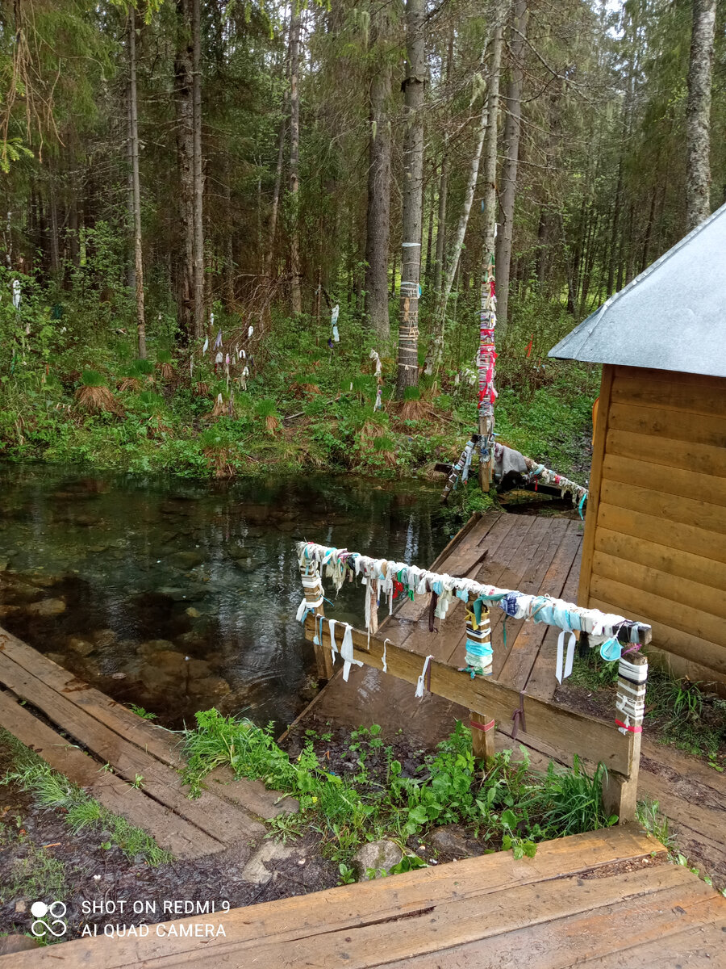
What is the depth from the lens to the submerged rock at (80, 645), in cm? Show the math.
Edge pixels: (68, 640), (93, 651)
Physical size across the line of sight: about 26.2 cm
Size in the image = sqrt((93 - 68)^2 + (651 - 640)^2) = 27 px
Focal length: about 620 px
Distance = focal length * physical size / size in the image = 620 * 26.2 / 27 = 601.6 cm
